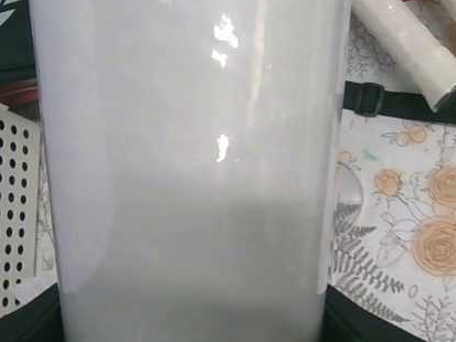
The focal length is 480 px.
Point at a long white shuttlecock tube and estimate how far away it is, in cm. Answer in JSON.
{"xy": [192, 170], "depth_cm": 7.9}
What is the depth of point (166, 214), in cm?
8.2
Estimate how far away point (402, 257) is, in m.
0.327
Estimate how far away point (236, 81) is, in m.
0.076
